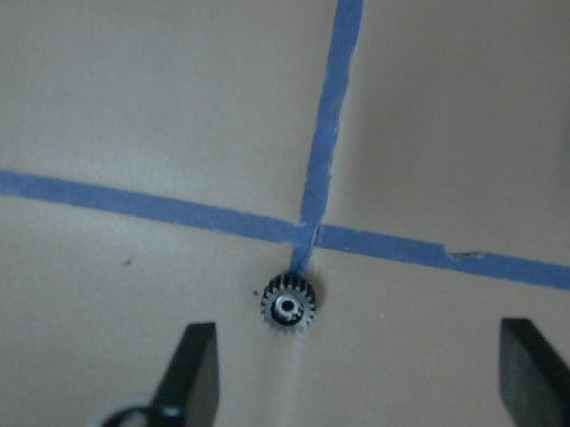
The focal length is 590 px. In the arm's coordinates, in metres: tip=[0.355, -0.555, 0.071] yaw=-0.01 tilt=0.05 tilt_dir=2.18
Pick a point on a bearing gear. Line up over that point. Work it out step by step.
Bearing gear: at (288, 298)
Where the gripper would land: (348, 259)
Offset right in the picture ≈ -0.024 m
Offset up in the picture ≈ -0.014 m
Picture right, in the arm's axes = (cos(yaw), sin(yaw)) = (cos(-0.01), sin(-0.01)) = (1.000, -0.010)
Picture up, in the arm's axes = (-sin(yaw), cos(yaw)) = (0.010, 1.000)
Move = offset right × picture right + offset up × picture up = -0.024 × (1.000, -0.010) + (-0.014) × (0.010, 1.000) = (-0.024, -0.014) m
Target = tip + move = (0.355, -0.555) + (-0.024, -0.014) = (0.331, -0.569) m
Length of the move = √((-0.024)² + (-0.014)²) = 0.028 m
Lined up before the move (within 0.02 m)? 0.028 ≥ 0.02, so no
